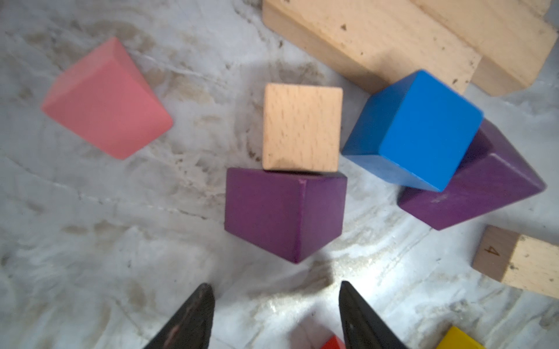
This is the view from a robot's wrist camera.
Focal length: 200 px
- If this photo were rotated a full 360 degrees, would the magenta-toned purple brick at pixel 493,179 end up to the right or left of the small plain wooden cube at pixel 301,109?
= right
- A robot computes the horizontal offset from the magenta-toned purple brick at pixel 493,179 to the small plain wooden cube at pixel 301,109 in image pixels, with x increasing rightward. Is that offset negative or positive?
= negative
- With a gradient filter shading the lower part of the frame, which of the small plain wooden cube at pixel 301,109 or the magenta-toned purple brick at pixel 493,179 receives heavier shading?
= the magenta-toned purple brick
